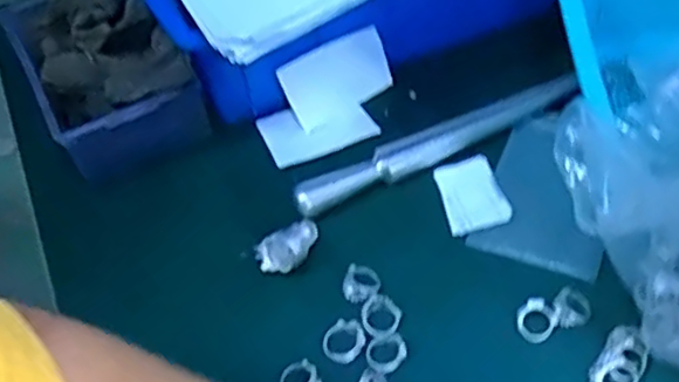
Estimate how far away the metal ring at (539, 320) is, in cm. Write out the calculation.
Opposite edges: (537, 297), (537, 344)
Real size ≈ 2.6 cm
Size in pixels = 344 - 297 = 47 px
Focal length ≈ 740 px
Distance = focal length × real size / size in pixels = 740 × 2.6 / 47 = 40.9 cm
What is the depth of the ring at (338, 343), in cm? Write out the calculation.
Opposite edges: (343, 318), (343, 364)
Real size ≈ 2.6 cm
Size in pixels = 364 - 318 = 46 px
Distance = focal length × real size / size in pixels = 740 × 2.6 / 46 = 41.8 cm
